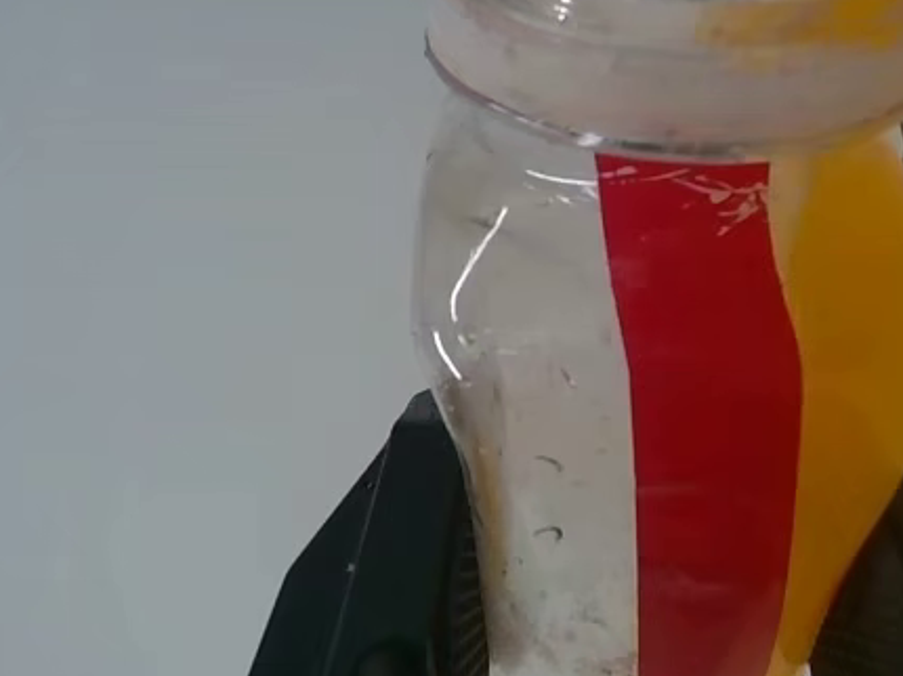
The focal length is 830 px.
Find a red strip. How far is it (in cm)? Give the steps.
Pixel: (740, 456)
Edges: (637, 490), (795, 485)
Apparent size = √((795 - 637)² + (490 - 485)²) = 158 px
Actual size ≈ 1.2 cm
Depth = focal length · actual size / apparent size = 830 · 1.2 / 158 = 6.3 cm
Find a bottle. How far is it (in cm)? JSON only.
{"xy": [689, 488], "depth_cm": 6.3}
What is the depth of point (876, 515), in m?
0.066
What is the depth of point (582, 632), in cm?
7.2
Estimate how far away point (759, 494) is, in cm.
6.3
